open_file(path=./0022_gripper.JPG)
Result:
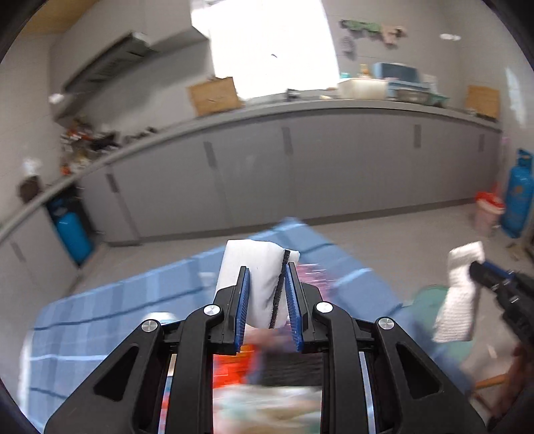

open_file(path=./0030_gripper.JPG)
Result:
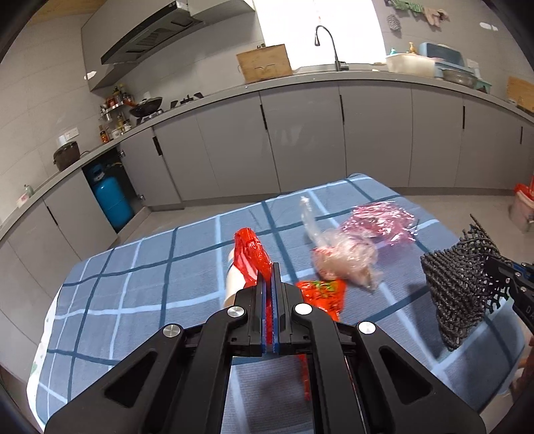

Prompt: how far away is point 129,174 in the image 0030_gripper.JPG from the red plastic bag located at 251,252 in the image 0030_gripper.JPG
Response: Roughly 187.7 centimetres

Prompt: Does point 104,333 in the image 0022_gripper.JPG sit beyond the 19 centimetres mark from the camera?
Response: Yep

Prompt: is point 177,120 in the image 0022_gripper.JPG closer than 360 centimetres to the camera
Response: Yep

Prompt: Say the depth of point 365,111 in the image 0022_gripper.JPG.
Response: Roughly 91.0 centimetres

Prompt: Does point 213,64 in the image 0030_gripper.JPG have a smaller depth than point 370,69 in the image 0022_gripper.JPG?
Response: Nope

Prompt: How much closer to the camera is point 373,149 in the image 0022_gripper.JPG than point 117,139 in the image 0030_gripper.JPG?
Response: 26.9 centimetres

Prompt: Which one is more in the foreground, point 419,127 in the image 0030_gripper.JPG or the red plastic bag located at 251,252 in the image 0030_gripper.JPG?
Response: The red plastic bag located at 251,252 in the image 0030_gripper.JPG

